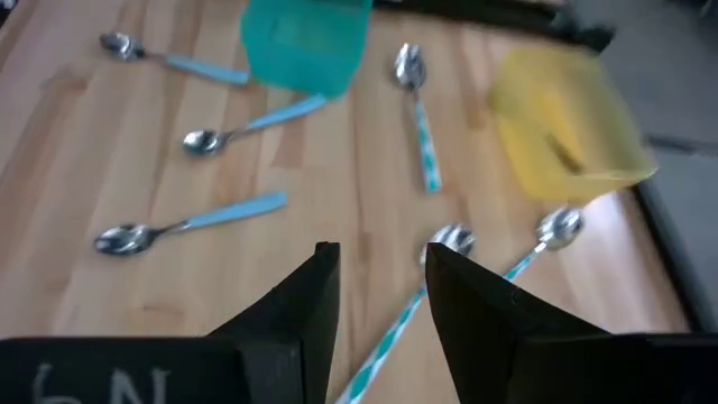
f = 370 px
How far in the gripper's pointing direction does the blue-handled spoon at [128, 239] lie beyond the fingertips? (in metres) 0.169 m
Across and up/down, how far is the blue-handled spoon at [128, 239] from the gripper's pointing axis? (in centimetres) Left by 19.6 cm; down by 7.8 cm
